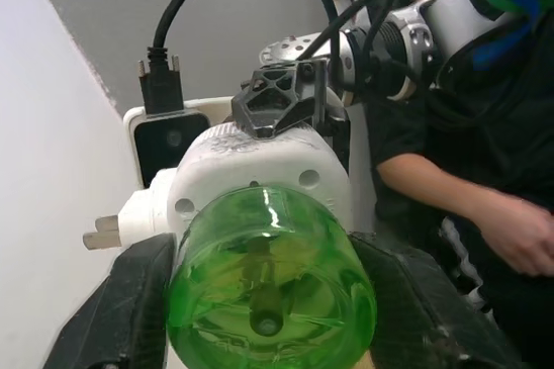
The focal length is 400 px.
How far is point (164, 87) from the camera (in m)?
0.198
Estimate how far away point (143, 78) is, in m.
0.196
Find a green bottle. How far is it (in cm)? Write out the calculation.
Location: (272, 314)
Endpoints: (172, 342), (354, 251)
Size in pixels = sqrt((354 - 172)^2 + (342 - 251)^2) = 203 px
Real size ≈ 4.1 cm
Distance from the camera = focal length * real size / size in pixels = 400 * 4.1 / 203 = 8.1 cm
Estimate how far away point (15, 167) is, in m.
0.377
